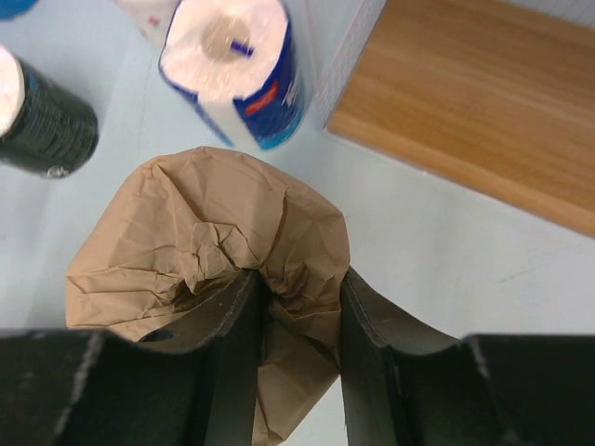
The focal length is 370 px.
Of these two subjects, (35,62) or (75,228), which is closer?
(75,228)

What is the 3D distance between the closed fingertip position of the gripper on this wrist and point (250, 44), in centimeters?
19.9

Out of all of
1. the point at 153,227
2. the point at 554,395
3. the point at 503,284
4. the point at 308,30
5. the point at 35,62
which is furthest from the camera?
the point at 35,62

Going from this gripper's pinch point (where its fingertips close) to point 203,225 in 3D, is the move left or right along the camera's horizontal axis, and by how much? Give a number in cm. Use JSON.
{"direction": "left", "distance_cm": 2.9}

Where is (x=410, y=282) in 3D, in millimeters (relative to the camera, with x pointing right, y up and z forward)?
(102, -53, 340)

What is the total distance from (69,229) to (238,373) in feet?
1.26

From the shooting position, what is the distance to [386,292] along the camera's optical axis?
13.46 inches

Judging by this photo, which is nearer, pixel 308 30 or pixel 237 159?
pixel 237 159

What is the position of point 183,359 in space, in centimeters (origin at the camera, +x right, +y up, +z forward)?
(-1.7, -1.9, 5.2)

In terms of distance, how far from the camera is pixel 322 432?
0.33 metres

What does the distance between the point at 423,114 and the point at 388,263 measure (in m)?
0.15

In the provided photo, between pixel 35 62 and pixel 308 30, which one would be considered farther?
pixel 35 62

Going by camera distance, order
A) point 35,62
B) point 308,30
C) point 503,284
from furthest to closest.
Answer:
point 35,62 → point 308,30 → point 503,284

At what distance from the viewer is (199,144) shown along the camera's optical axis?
38.8 centimetres

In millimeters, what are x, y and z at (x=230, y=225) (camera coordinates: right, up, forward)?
(-22, 0, 114)

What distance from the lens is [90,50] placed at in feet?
1.38

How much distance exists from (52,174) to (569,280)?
0.53 meters

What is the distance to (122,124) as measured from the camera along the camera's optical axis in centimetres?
40.2

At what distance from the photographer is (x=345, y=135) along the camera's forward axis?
1.177 ft

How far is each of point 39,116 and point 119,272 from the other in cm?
30.0

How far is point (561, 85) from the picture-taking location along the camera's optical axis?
0.34 m

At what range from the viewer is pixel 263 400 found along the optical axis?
0.397 feet

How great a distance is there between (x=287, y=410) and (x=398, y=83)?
1.065 ft

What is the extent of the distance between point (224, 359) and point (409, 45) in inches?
14.73

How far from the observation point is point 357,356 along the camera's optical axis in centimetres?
9.3

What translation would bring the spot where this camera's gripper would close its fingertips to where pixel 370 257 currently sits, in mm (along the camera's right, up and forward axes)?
(67, -14, 199)

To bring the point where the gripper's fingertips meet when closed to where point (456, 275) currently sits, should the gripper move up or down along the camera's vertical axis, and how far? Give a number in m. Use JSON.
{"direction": "down", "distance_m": 0.030}
